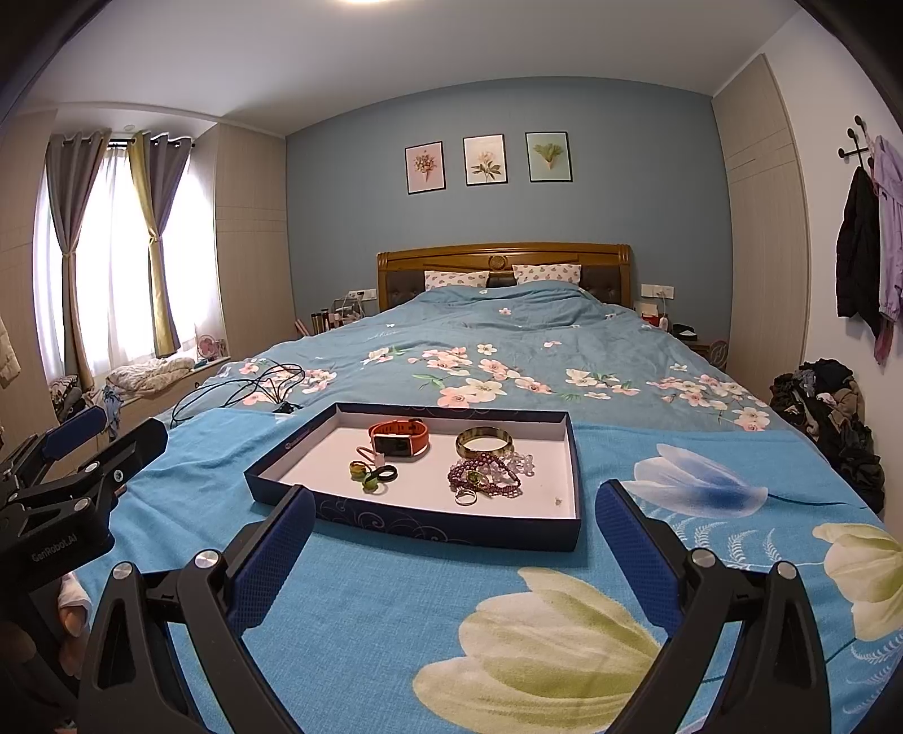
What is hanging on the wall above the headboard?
Three framed pictures
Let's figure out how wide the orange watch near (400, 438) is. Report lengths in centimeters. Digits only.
6.3
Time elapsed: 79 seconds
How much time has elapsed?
79 seconds
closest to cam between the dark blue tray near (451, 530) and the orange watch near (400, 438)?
dark blue tray
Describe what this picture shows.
A black gripper with blue pads faces a shallow tray holding a watch and jewellery on a flower-patterned bed in a bedroom.
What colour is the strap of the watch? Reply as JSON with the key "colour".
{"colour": "orange"}
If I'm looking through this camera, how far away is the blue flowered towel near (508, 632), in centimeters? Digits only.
16.5
